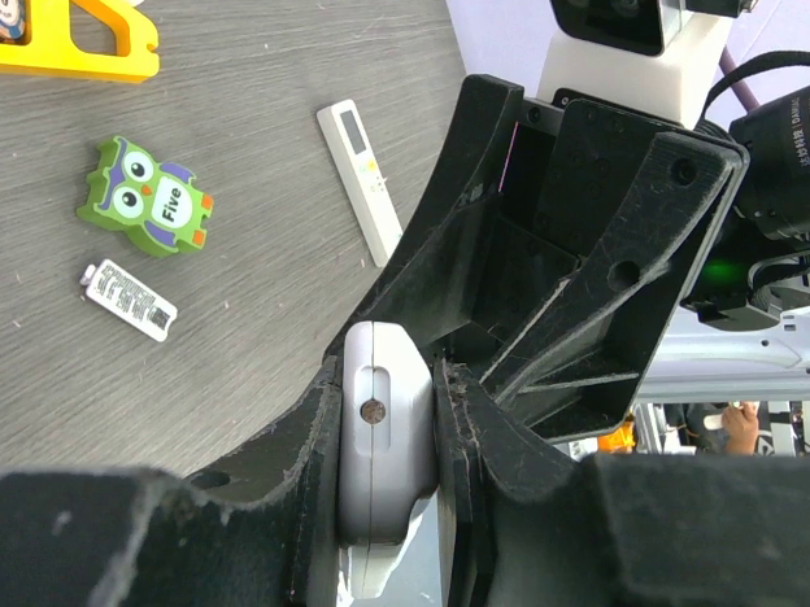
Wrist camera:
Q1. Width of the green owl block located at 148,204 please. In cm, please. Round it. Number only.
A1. 7

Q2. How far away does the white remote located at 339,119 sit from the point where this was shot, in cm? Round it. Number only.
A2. 48

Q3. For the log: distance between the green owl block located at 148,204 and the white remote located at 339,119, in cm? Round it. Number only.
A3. 21

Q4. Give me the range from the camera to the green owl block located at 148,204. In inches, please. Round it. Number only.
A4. 13

